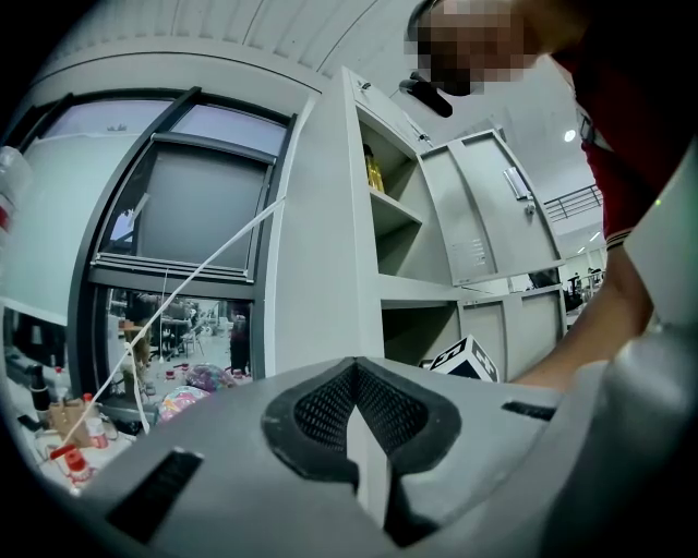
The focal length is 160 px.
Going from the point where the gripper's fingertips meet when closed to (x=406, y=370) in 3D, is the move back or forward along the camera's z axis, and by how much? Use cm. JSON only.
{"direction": "back", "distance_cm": 2.4}

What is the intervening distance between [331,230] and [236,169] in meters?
1.119

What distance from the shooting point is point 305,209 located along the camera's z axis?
33.3cm

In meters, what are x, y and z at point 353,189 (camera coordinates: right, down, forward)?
(0.004, -0.111, 0.191)

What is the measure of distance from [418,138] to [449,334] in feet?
2.328

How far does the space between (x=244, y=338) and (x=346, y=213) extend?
0.911 metres

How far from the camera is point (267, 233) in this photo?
2.613 ft

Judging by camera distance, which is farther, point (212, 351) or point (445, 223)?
point (212, 351)

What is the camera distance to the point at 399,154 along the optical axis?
0.445m

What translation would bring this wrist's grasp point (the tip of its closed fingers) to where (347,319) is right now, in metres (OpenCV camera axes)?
(-0.012, -0.009, 0.058)

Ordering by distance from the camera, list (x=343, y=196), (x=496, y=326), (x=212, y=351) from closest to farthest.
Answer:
(x=343, y=196) → (x=496, y=326) → (x=212, y=351)

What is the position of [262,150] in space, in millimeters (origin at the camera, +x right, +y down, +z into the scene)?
(-596, -856, 869)

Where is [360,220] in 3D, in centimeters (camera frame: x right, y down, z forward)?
(1.1, -6.6, 18.4)

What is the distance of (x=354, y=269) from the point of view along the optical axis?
0.545ft

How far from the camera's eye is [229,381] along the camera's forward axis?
0.718 meters

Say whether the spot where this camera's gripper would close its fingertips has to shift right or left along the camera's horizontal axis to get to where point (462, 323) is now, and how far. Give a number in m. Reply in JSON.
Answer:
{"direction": "right", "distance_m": 0.233}

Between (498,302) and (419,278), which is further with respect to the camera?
(419,278)

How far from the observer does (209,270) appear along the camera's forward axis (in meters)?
0.616

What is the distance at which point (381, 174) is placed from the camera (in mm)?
546

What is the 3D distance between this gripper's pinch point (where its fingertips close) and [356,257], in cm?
9.4

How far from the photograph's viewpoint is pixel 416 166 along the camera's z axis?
450mm

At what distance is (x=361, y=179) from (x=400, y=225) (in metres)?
0.293

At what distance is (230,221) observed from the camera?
77.4 centimetres

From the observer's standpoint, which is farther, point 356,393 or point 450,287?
point 450,287

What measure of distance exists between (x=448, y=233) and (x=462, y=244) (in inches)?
1.80

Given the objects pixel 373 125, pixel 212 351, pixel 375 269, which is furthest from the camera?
pixel 212 351

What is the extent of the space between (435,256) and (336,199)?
11.62 inches
